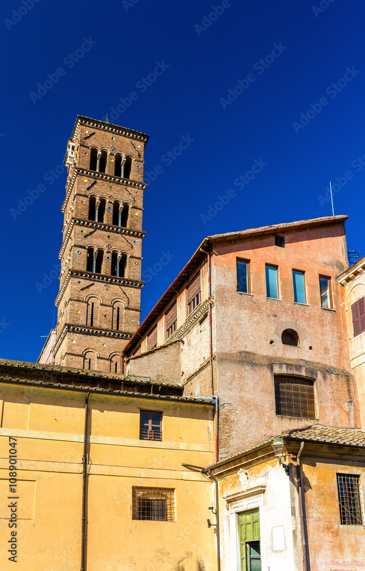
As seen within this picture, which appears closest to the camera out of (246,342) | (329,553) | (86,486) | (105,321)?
(329,553)

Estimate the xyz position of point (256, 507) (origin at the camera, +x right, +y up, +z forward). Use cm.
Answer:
(245, -737, 1958)

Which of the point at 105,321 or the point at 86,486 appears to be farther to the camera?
the point at 105,321

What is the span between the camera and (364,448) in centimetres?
1916

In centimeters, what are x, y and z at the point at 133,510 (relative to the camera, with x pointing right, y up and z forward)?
(-175, -808, 2120)

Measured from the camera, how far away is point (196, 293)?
27125 mm

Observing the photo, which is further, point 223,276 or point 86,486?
point 223,276

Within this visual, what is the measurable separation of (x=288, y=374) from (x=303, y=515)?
25.0 ft

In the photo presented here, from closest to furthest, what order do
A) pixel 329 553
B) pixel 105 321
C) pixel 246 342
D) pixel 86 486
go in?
pixel 329 553 < pixel 86 486 < pixel 246 342 < pixel 105 321

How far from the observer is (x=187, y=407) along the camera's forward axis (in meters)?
23.5

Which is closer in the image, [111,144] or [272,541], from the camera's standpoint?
[272,541]

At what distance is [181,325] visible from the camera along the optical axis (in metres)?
28.6

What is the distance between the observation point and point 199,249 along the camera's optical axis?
1014 inches

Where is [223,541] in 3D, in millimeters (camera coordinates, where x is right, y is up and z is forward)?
(1486, -9174, 21219)

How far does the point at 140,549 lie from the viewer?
20.6m

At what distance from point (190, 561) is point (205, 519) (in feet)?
5.04

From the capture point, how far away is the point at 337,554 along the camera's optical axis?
17656 millimetres

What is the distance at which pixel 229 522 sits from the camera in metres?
21.1

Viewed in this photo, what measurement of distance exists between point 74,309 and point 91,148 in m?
15.4

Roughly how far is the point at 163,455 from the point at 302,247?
11.5 meters

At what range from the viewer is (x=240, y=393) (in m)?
23.6

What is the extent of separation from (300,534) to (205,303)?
10664 millimetres

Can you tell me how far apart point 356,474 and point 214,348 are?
7477 mm
